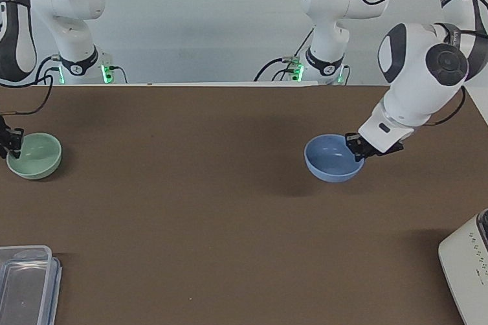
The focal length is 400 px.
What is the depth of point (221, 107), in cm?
120.1
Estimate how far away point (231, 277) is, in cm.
89.7
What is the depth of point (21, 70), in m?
0.816
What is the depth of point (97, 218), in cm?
97.3
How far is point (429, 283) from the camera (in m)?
0.896
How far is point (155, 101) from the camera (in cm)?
120.8
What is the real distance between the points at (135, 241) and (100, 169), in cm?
23.4
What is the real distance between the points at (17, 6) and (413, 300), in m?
1.038
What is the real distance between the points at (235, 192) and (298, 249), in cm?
20.9
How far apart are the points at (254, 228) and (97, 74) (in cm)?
75.9
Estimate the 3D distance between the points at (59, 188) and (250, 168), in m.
0.501
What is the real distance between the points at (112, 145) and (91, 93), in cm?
21.7
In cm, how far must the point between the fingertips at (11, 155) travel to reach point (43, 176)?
11.2
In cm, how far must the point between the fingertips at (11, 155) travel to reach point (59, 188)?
15.8
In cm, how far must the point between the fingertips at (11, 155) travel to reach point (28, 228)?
21.3
